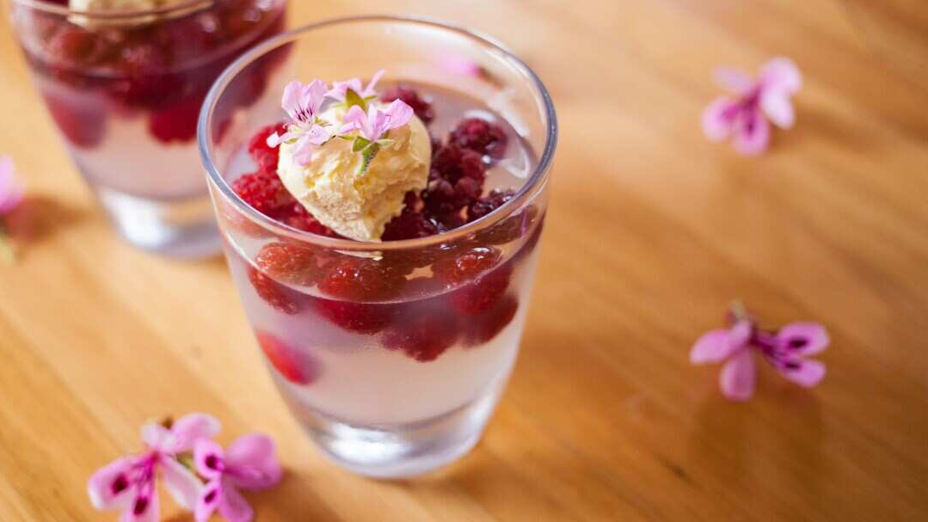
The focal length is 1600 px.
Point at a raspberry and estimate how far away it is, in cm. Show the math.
Location: (360, 279)
Opposite edges: (321, 279), (403, 281)
Span in the image = √((403 − 321)² + (281 − 279)²) = 82 px
True span ≈ 1.8 cm
Distance = focal length × true span ÷ span in the image = 1600 × 1.8 ÷ 82 = 35.1 cm
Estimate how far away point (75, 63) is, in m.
0.437
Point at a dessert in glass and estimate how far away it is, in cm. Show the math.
Location: (384, 228)
Opposite edges: (366, 16), (400, 475)
Span in the image = √((400 − 366)² + (475 − 16)²) = 460 px
True span ≈ 11.0 cm
Distance = focal length × true span ÷ span in the image = 1600 × 11.0 ÷ 460 = 38.3 cm
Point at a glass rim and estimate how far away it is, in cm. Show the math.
Location: (377, 246)
Opposite edges: (199, 133), (555, 143)
Span in the image = √((555 − 199)² + (143 − 133)²) = 356 px
True span ≈ 8.2 cm
Distance = focal length × true span ÷ span in the image = 1600 × 8.2 ÷ 356 = 36.9 cm
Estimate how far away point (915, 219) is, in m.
0.471
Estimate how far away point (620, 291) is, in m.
0.458
